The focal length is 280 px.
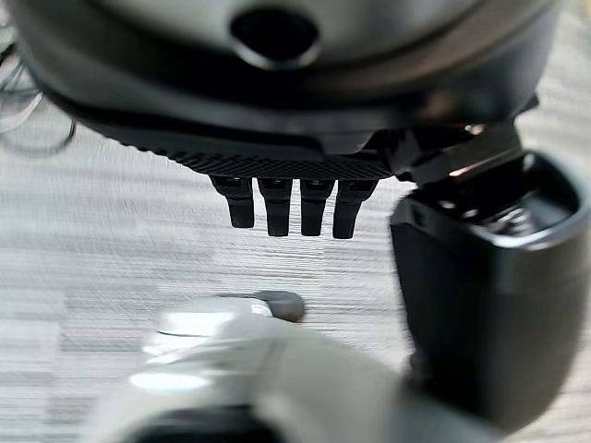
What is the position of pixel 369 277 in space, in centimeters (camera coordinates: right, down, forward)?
(13.9, 10.2, 63.9)

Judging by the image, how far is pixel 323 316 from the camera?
1.996 feet

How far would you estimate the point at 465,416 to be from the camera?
6.4 cm

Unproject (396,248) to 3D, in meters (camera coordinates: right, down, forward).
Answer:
(0.024, 0.004, 0.076)

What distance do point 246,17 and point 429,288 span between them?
6.4cm

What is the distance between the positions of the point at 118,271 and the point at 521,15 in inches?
25.09

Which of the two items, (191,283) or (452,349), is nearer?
(452,349)

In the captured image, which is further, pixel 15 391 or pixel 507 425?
pixel 15 391

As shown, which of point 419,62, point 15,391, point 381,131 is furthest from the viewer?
point 15,391

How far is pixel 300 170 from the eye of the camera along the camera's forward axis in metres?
0.087

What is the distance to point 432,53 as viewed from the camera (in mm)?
41

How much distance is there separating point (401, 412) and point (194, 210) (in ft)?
1.836

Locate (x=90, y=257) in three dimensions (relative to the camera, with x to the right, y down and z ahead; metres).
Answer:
(-0.409, 0.046, 0.525)

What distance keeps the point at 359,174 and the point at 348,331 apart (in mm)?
583

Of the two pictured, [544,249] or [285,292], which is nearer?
[544,249]

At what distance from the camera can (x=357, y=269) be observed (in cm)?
63.5

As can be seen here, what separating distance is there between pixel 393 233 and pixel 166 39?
0.208ft

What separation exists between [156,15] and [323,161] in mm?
47

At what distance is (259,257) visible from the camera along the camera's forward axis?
583 millimetres

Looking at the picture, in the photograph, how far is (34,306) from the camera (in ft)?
1.660

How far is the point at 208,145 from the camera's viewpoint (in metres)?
0.062

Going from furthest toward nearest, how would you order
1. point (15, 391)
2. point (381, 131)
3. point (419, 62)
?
point (15, 391) → point (381, 131) → point (419, 62)

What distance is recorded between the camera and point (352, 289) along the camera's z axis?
0.628m
